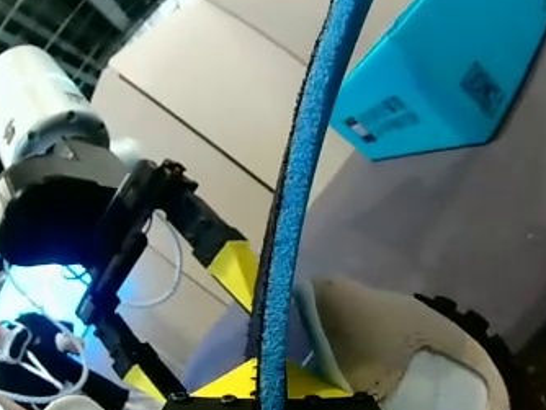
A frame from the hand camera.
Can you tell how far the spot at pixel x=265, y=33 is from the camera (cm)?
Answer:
178.6 centimetres.
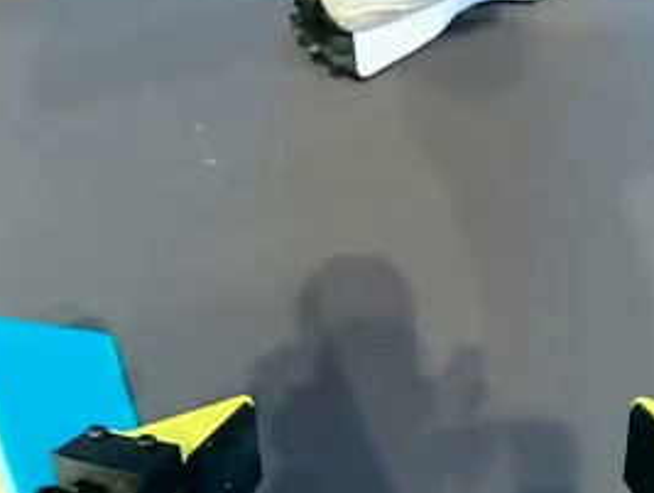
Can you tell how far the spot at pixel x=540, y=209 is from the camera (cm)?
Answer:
31.9 centimetres.
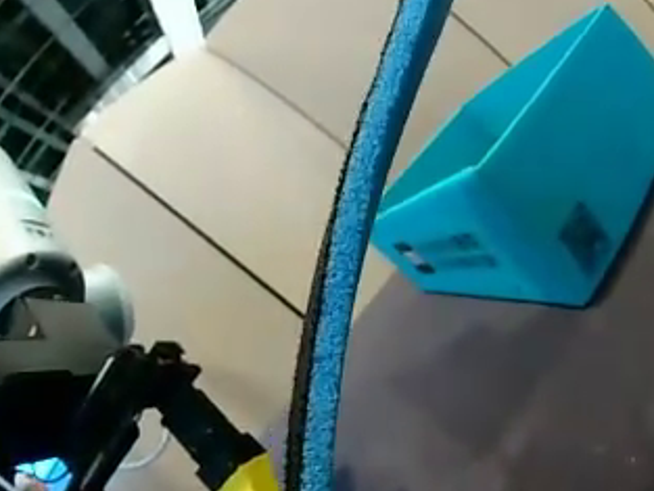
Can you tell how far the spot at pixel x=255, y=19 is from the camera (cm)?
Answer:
179.3 centimetres.
